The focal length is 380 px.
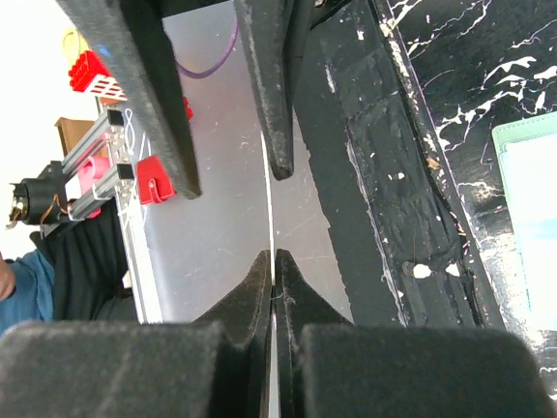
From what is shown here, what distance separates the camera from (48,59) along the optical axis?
222.7 centimetres

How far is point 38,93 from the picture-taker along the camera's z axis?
214.9 cm

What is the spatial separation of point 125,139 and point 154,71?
0.660m

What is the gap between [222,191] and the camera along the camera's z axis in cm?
52.8

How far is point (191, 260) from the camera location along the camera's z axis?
58.3 centimetres

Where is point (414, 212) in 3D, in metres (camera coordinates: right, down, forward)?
(0.126, 0.003, 0.352)

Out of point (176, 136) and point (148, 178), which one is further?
point (148, 178)

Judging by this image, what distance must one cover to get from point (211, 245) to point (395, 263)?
281mm

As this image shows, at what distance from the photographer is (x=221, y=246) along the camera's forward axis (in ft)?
1.753

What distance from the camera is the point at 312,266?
42.9 centimetres

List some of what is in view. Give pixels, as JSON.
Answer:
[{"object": "card", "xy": [270, 216]}]

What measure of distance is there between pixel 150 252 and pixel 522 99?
22.93 inches

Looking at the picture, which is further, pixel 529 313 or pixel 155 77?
pixel 529 313

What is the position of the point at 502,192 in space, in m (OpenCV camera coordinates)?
(0.179, -0.014, 0.301)

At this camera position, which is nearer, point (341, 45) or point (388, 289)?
point (388, 289)

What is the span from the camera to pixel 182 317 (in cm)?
60.7

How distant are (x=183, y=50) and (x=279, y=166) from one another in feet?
1.758

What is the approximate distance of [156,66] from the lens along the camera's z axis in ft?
0.371
